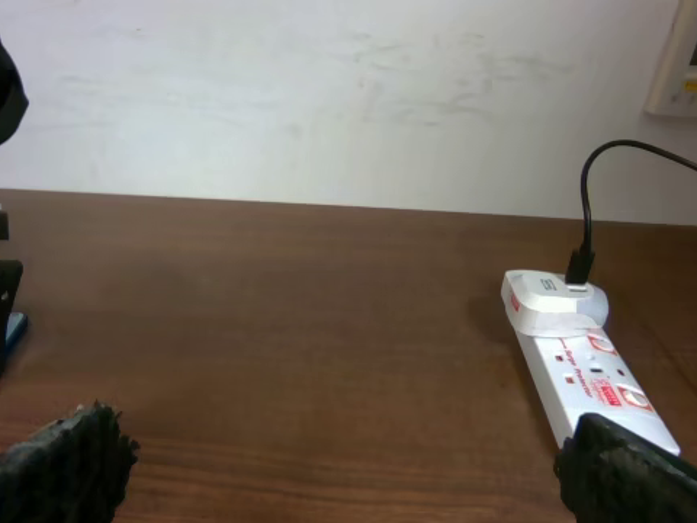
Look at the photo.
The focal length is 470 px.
how much further is pixel (386, 96) than pixel (0, 481) from the cam
Tell me briefly.
My estimate is 0.494 meters.
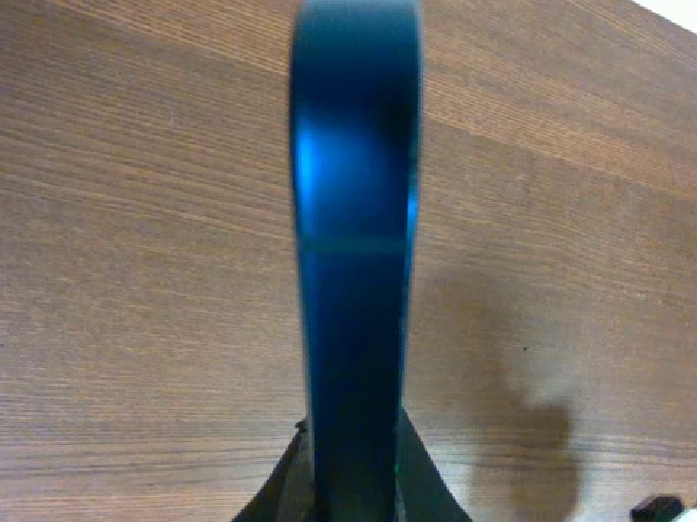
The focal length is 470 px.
how much further is pixel (426, 245) than pixel (89, 210) from the cam
Tell me briefly.
My estimate is 0.074 meters.
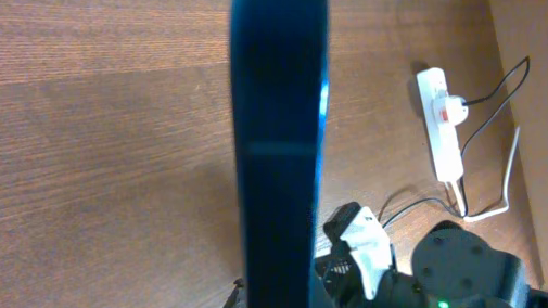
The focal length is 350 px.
how much further is pixel (475, 203) than pixel (274, 46) from the cam
Tell me briefly.
My estimate is 0.675 meters.
